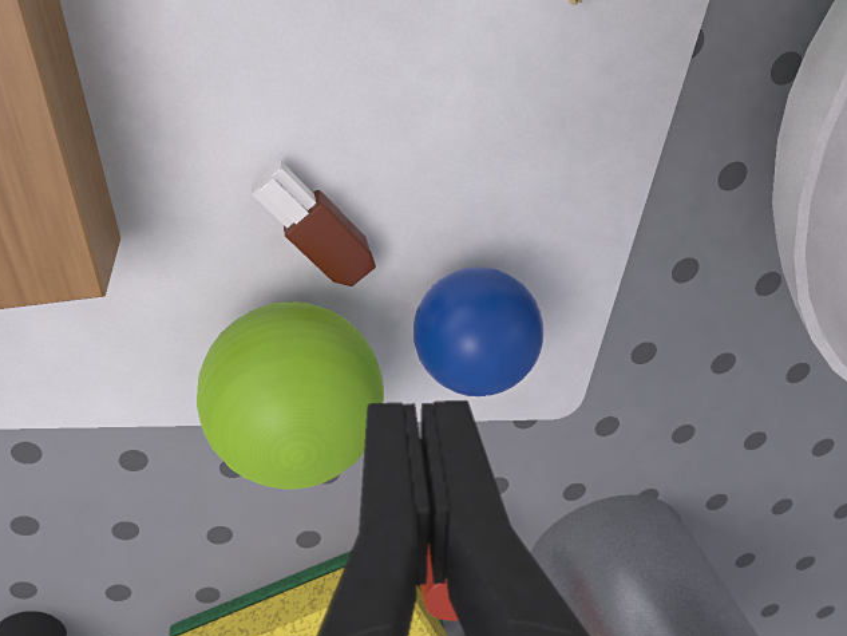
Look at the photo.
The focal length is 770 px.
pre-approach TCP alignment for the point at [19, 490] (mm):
132 to the left, then 109 down
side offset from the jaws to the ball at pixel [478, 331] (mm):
26 to the right
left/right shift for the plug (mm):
21 to the left
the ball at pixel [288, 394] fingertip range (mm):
79
